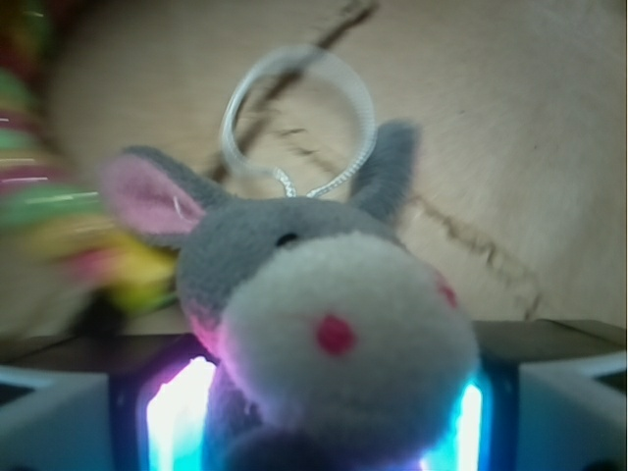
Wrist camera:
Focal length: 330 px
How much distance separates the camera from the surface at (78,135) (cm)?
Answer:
9.2
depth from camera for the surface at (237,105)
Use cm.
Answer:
8.6
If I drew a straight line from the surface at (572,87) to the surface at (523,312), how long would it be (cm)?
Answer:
5.7
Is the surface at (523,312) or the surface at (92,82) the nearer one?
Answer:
surface at (523,312)
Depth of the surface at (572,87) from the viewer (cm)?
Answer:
7.3
